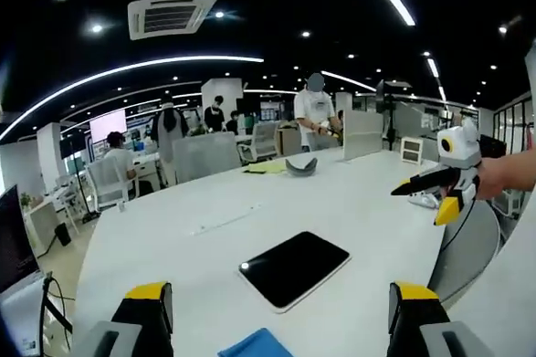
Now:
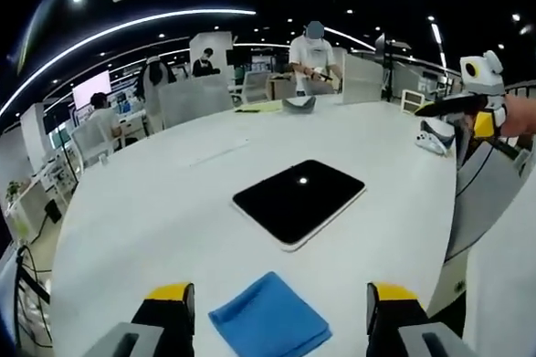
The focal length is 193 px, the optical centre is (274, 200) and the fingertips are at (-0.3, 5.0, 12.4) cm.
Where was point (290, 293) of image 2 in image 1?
[276, 343]
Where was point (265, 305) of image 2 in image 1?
[257, 350]
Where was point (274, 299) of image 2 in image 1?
[264, 347]
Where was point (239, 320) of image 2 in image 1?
out of view
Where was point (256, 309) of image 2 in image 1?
[251, 352]
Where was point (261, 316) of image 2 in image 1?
[254, 356]
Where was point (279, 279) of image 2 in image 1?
[269, 333]
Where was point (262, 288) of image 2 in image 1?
[256, 339]
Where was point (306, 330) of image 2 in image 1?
out of view
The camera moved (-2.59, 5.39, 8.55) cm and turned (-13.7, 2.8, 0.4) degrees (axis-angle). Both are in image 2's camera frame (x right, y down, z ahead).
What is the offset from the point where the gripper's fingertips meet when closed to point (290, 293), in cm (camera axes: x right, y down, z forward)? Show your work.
In image 1: (276, 343)
Lens distortion: noticeable, but triangulation still works here
Without the rotation = (276, 343) rotated by (13.7, -2.8, -0.4) degrees = (268, 281)
Shift in x = 268 - 290 = -22 px
Pixels from centre = 268 - 274 = -6 px
Depth = (focal length × move right - pixels from centre × move ahead) / shift = (193 × (-2.59) - (-6) × 8.55) / (-22) = (-499.87 - (-51.3)) / (-22) = -448.57 / (-22) = 20.4 cm
Right of the camera ≈ 1.8 cm
Down from the camera ≈ 10.7 cm
From the fingertips = (right, down, depth) - fingertips = (1.8, 10.7, 20.4) - (-0.3, 5.0, 12.4) = (2.1, 5.7, 8.0) cm
If I closed now, would that point be between the fingertips? no
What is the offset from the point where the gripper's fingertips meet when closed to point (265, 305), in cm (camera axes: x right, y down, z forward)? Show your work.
In image 1: (257, 350)
Lens distortion: too large to triangulate
Depth by eye ≈ 18.9 cm
Right of the camera ≈ -1.1 cm
Down from the camera ≈ 11.5 cm
From the fingertips = (right, down, depth) - fingertips = (-1.1, 11.5, 18.9) - (-0.3, 5.0, 12.4) = (-0.8, 6.5, 6.5) cm
If I closed now, would that point be between the fingertips? no
